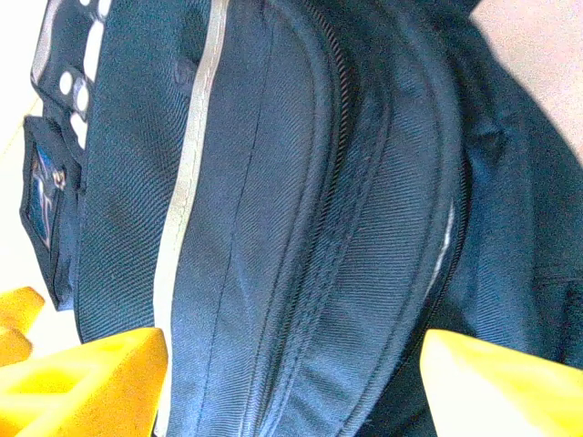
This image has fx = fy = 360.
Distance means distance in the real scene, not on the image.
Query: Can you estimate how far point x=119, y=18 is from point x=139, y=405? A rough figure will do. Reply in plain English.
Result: Around 166 mm, point to point.
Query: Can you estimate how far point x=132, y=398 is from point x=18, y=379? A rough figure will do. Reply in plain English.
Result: Around 22 mm, point to point.
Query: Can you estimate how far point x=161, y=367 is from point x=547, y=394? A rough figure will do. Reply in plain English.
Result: Around 85 mm, point to point.
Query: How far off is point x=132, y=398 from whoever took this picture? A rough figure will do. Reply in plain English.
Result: About 76 mm from the camera.
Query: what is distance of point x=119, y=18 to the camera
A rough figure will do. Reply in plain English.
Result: Maybe 165 mm.
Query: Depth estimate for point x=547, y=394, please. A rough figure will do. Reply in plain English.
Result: The camera is 64 mm from point x=547, y=394.
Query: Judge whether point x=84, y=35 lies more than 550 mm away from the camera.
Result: no
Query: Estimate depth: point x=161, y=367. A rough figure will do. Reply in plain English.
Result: About 92 mm.
